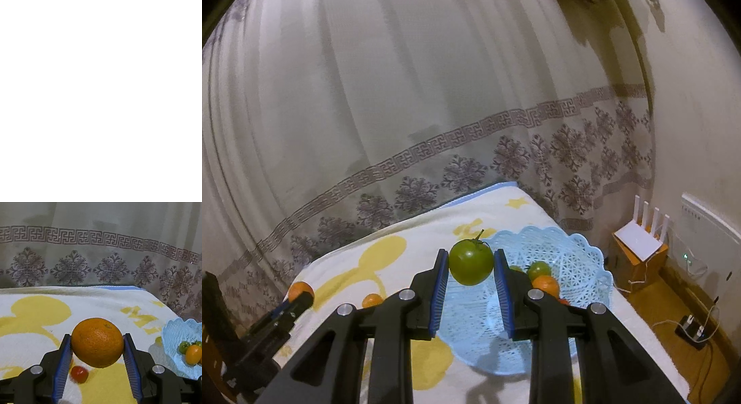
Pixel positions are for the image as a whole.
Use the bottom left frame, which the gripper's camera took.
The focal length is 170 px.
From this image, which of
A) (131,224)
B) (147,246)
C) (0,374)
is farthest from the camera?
(147,246)

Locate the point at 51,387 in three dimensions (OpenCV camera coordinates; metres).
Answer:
(-0.024, 0.041, 0.070)

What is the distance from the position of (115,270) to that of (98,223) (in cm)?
19.5

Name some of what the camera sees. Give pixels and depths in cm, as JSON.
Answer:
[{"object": "red tomato", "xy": [79, 374], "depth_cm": 24.1}, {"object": "patterned curtain", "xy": [72, 240], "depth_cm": 48.9}]

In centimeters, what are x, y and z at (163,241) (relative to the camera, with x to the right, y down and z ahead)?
(25.5, -24.8, 60.6)

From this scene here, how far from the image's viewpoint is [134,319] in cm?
41.1

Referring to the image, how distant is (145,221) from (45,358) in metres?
0.60

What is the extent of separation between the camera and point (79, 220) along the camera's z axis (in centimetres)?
46.6

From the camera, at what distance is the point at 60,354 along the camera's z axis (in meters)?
0.10

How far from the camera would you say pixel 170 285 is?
61.7 cm

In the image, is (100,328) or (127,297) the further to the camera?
(127,297)

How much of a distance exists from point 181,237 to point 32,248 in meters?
0.54

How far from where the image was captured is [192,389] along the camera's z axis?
66mm

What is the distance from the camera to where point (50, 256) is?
49.4 cm

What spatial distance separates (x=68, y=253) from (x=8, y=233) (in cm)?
20.2

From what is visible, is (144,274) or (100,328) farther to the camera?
(144,274)

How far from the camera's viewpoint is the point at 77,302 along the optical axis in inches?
17.83

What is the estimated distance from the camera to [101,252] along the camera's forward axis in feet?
1.84
